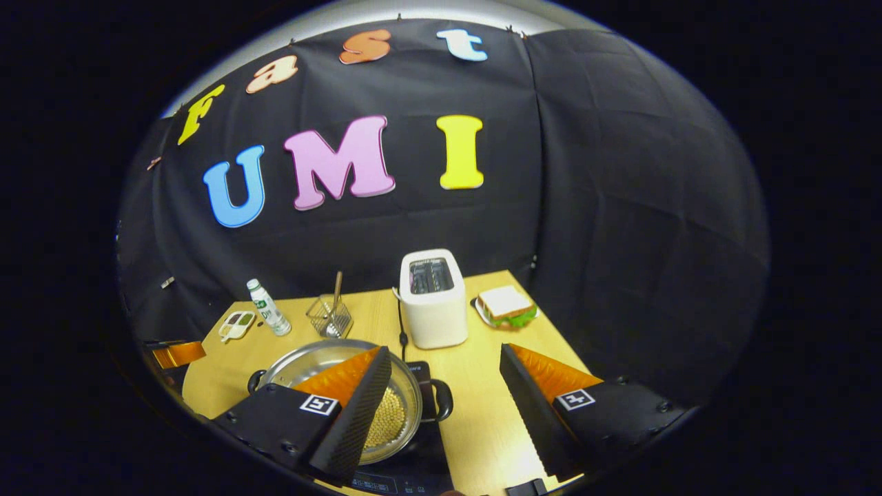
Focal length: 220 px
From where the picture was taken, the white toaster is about 45.6 cm away.
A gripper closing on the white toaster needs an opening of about 11.8 cm.
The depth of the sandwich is 48.9 cm.
